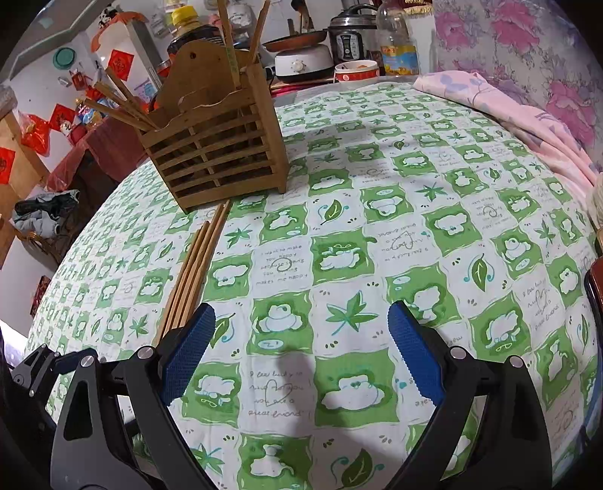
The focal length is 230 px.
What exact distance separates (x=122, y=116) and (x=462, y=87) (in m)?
0.531

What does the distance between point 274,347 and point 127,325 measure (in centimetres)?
16.1

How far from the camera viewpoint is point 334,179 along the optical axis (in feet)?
0.759

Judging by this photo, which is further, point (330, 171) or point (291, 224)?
point (330, 171)

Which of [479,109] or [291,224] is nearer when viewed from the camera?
[291,224]

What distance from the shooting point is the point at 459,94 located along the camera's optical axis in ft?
0.957

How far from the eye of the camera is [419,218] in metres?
0.170

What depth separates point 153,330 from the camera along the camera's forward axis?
0.533 feet

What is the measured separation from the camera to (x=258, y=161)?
0.222 m

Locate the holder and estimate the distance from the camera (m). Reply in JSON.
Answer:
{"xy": [214, 150], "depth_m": 0.217}

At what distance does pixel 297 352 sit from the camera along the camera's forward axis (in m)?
0.128

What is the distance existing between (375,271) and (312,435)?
111 mm

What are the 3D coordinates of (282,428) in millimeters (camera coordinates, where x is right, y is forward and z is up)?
(-11, 97, -103)

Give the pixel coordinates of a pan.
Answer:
(294, 38)

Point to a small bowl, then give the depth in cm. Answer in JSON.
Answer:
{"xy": [356, 71], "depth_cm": 45.3}

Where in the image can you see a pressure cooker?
(350, 34)

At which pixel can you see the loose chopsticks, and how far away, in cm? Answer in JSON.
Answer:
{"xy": [196, 271], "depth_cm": 19.5}

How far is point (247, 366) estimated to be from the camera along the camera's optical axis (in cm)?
12.9

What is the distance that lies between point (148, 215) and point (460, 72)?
65.3cm

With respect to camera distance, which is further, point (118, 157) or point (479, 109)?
point (118, 157)

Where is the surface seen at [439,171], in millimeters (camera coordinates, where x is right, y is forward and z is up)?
(143, 202, 73)

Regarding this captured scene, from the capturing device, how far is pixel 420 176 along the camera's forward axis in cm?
20.4

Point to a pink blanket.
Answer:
(528, 124)
